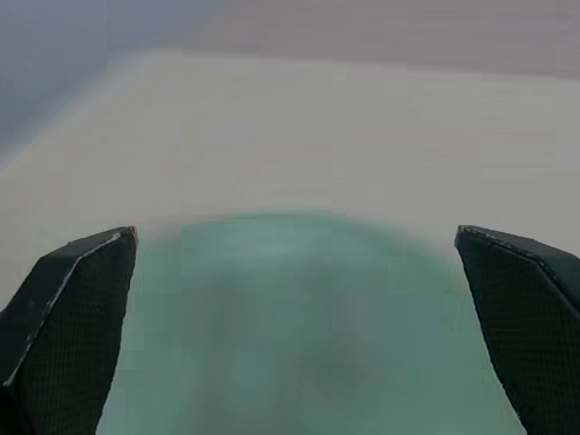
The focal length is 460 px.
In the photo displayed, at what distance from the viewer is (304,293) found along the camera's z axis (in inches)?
7.35

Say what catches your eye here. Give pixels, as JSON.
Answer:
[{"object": "green plate", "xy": [293, 331]}]

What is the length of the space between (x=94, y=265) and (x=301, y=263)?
12.8 centimetres

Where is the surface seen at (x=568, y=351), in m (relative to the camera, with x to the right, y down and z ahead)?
(0.040, 0.019, 0.069)

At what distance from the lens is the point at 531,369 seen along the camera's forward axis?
0.257 feet

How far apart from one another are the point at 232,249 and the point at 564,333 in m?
0.15

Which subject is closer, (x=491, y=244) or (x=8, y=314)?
(x=8, y=314)

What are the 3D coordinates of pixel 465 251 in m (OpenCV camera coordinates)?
(0.037, 0.007, 0.100)

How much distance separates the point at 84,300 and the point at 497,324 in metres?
0.07

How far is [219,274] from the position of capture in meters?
0.19

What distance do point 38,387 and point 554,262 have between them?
0.08m

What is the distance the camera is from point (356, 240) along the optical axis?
0.689 ft

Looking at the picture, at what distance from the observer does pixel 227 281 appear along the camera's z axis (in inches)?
7.46

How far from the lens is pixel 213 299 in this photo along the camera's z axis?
18.2cm

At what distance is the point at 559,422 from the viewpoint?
0.07 metres

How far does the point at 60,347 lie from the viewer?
0.06 meters
